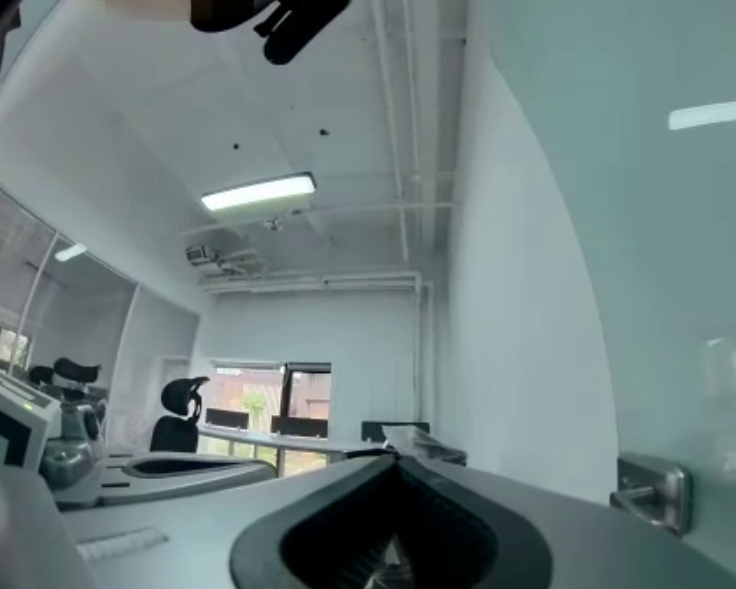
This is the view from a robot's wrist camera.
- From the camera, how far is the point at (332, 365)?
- 342 cm
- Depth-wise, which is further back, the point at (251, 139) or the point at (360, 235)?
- the point at (360, 235)
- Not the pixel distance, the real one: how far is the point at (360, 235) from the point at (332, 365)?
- 193 cm
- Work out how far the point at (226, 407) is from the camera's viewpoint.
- 356 cm
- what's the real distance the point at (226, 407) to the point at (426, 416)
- 291 cm
